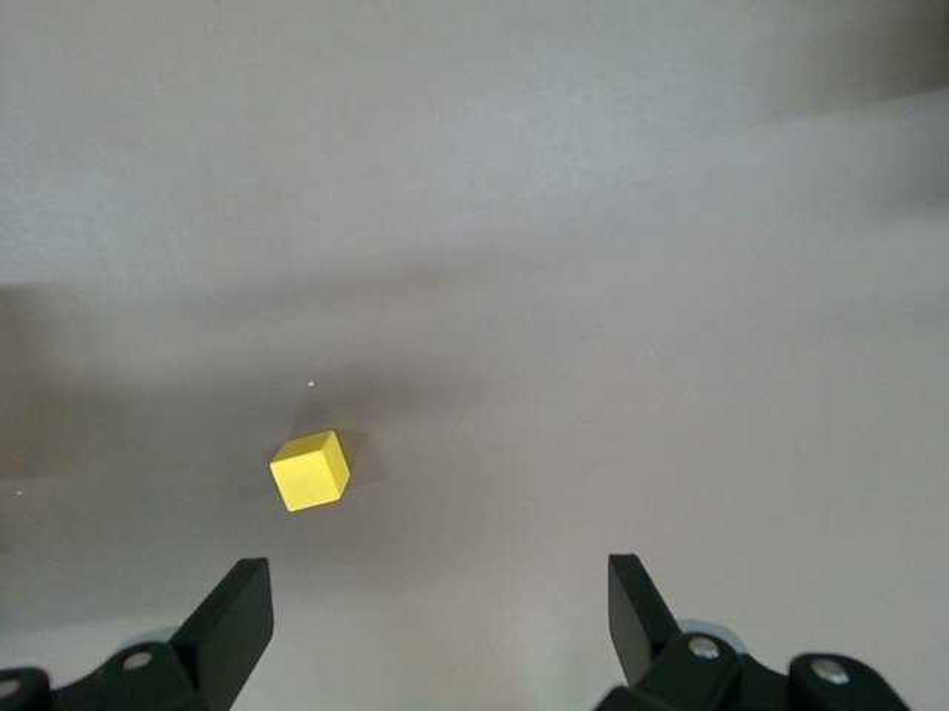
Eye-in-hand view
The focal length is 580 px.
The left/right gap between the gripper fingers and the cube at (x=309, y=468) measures 13.1 cm left.
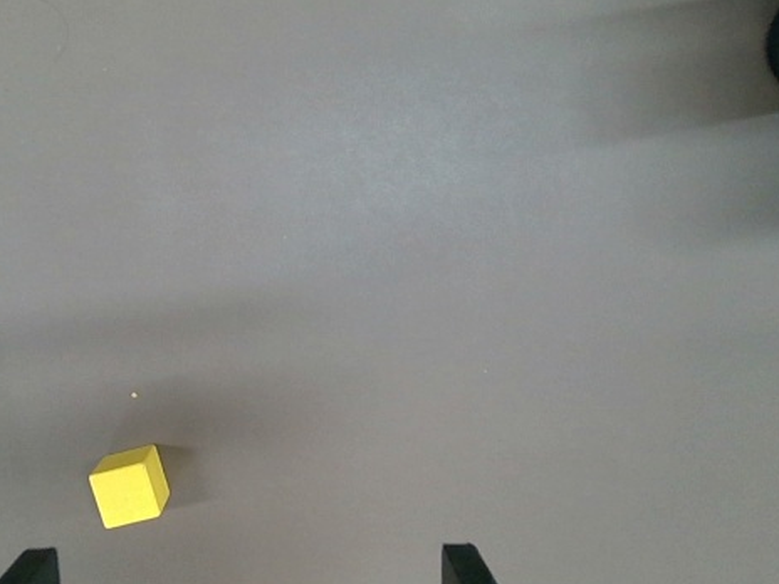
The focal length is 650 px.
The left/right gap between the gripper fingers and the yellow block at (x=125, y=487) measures 12.4 cm left.
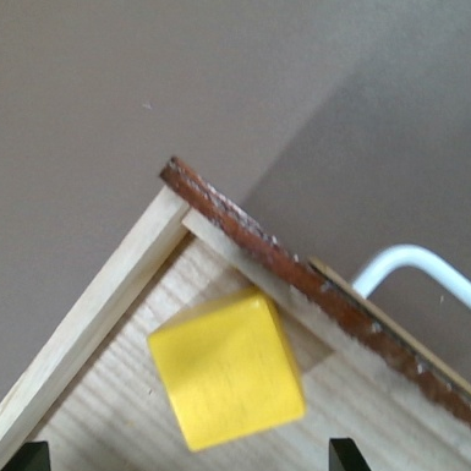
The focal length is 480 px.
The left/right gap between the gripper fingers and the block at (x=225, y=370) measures 1.2 cm right.
